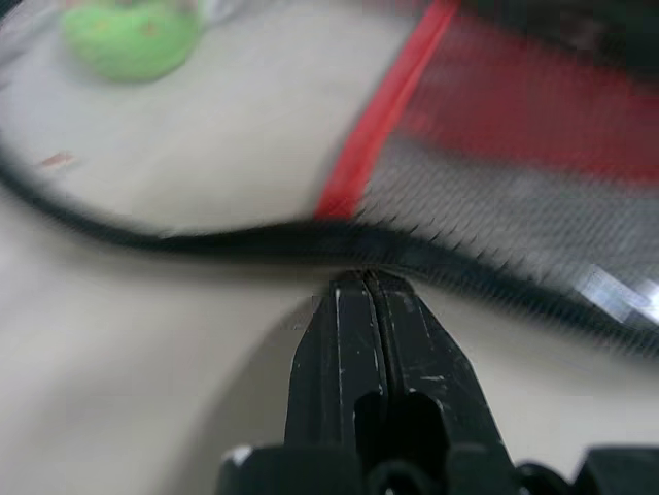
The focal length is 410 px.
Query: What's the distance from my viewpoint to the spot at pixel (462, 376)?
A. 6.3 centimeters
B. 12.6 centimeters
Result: A. 6.3 centimeters
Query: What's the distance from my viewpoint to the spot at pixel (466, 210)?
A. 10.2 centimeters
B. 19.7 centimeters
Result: A. 10.2 centimeters
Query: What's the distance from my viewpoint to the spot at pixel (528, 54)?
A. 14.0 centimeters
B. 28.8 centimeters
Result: A. 14.0 centimeters
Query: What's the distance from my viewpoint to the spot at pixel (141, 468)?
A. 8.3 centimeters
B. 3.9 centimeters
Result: A. 8.3 centimeters
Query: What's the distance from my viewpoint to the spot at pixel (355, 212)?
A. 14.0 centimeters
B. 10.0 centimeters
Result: B. 10.0 centimeters
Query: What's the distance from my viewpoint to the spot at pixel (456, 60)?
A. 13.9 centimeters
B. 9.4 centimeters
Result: A. 13.9 centimeters
